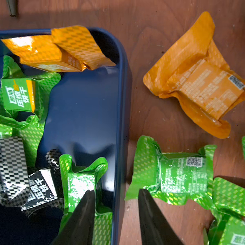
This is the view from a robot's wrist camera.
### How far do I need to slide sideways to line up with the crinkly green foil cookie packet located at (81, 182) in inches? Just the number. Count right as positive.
-1.5

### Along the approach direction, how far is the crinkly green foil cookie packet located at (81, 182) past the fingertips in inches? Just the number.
1.3

